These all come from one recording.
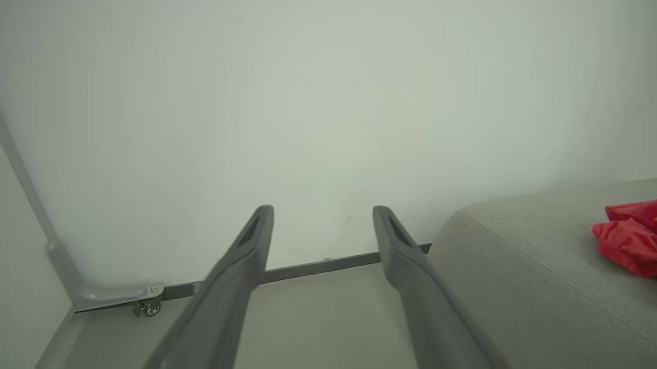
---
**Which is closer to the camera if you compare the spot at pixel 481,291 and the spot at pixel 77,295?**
The spot at pixel 481,291.

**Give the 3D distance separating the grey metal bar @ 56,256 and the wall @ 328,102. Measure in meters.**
0.757 metres.

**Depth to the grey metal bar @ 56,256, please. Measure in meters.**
0.560 metres.

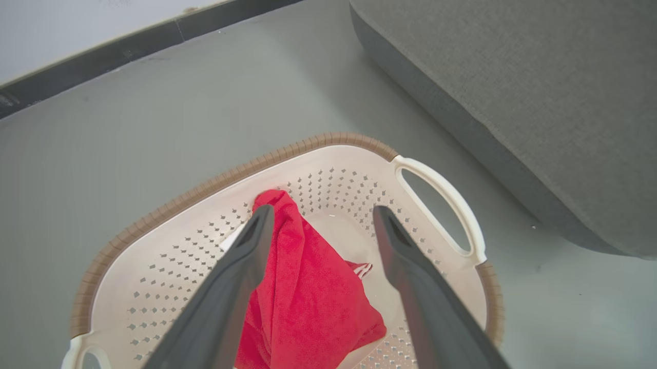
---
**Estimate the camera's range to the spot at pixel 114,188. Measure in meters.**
0.395 metres.

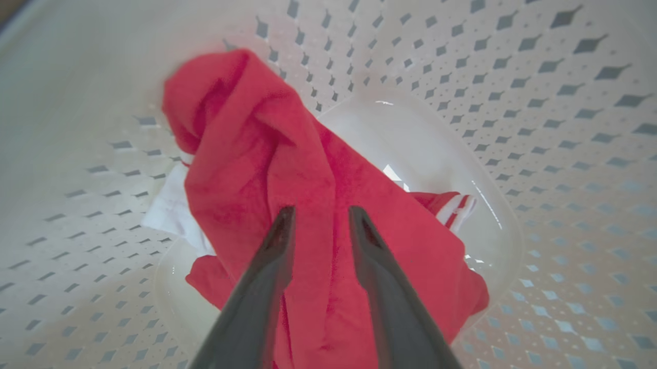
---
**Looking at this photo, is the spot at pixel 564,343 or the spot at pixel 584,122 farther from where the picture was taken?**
The spot at pixel 564,343.

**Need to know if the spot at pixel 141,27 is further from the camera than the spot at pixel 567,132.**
Nope.

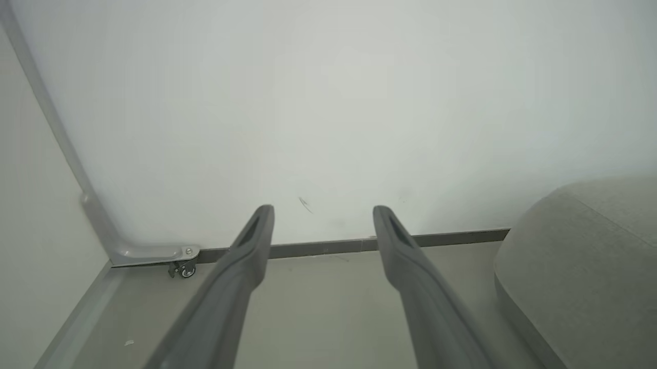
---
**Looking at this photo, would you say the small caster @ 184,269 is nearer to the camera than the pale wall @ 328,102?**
Nope.

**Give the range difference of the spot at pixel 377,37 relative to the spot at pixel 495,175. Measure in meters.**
-0.205 metres.

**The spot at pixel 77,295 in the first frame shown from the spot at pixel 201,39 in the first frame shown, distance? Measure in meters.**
0.691 metres.

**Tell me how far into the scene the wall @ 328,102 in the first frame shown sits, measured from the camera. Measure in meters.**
0.636 metres.

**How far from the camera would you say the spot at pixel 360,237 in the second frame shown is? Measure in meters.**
0.364 metres.

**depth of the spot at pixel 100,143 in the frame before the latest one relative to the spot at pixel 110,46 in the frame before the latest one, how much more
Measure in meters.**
0.026 metres.

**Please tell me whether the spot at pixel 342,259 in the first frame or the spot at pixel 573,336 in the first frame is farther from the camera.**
The spot at pixel 342,259 in the first frame.

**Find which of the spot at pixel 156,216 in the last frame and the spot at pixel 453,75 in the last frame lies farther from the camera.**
The spot at pixel 156,216 in the last frame.

